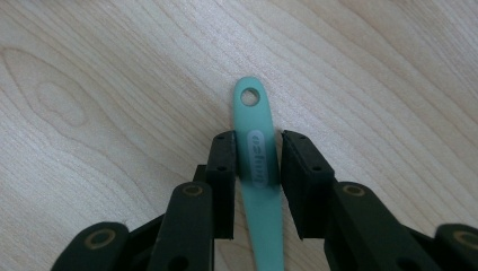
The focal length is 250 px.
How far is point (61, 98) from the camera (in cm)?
10.6
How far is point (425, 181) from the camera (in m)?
0.12
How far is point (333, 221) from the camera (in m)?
0.07
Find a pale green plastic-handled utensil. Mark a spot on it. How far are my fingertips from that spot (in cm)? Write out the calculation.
Where the fingertips would meet: pixel (257, 149), depth: about 11.2 cm
Pale green plastic-handled utensil: pixel (253, 117), depth: about 9.4 cm
Ahead = object depth - fingertip depth = 9.4 - 11.2 = -1.8 cm
Right of the fingertips: about -0.3 cm
Down from the fingertips: about -1.3 cm
Distance = sqrt(ahead^2 + right^2 + down^2) = sqrt((-1.8)^2 + (-0.3)^2 + (-1.3)^2) = 2.2 cm
